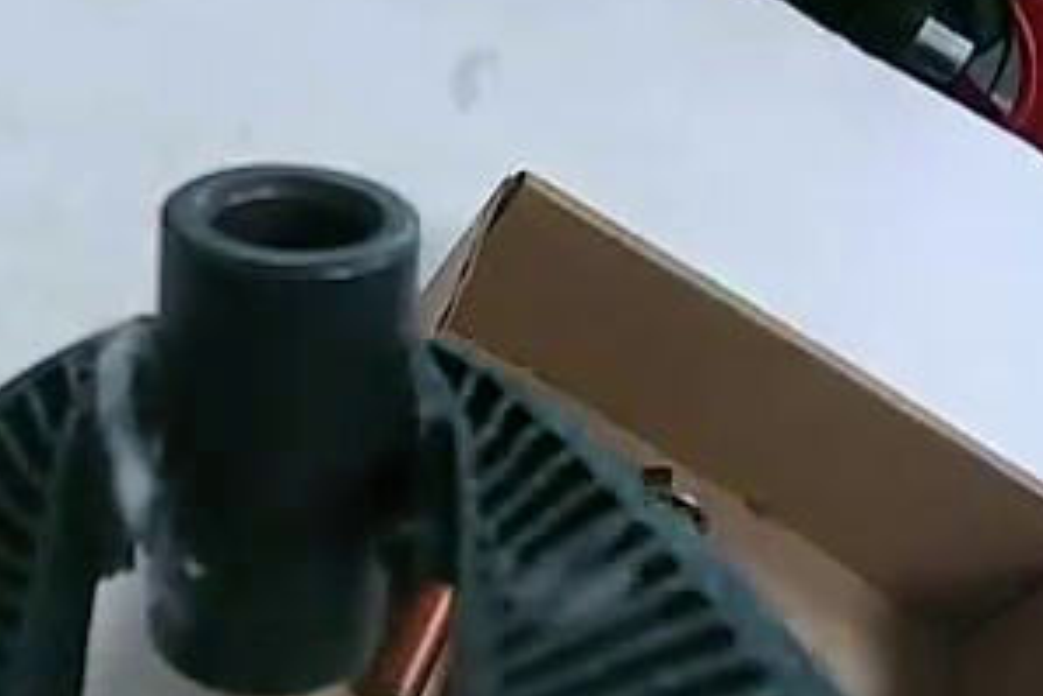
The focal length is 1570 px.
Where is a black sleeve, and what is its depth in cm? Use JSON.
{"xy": [292, 274], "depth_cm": 11.4}
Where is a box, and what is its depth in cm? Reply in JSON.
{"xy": [834, 484], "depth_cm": 36.6}
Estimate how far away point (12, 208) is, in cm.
35.1
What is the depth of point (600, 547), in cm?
10.3
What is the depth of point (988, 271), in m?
0.48
